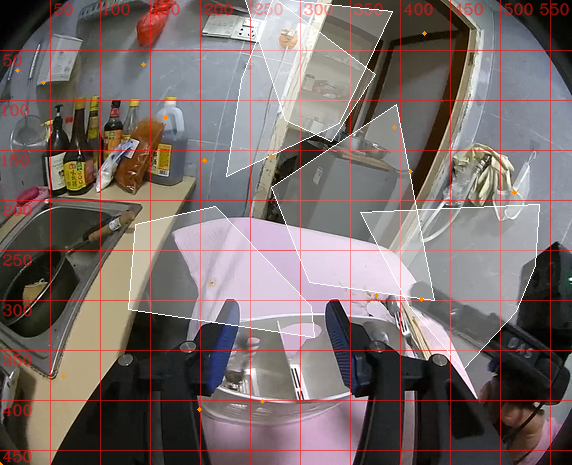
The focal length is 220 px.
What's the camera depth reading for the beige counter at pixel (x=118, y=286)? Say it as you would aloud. Twenty-six centimetres
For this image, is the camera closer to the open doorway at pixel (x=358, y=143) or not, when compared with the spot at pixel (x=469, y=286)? No
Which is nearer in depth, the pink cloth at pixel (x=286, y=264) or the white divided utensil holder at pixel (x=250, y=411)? The white divided utensil holder
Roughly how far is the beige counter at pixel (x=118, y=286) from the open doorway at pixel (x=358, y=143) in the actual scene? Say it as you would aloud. One hundred forty-five centimetres
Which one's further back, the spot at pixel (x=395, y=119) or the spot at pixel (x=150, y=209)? The spot at pixel (x=395, y=119)
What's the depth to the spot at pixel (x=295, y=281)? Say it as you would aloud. Thirty-nine centimetres
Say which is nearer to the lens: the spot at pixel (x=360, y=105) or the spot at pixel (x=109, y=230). The spot at pixel (x=109, y=230)
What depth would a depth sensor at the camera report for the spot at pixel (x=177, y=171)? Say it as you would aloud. Fifty-five centimetres
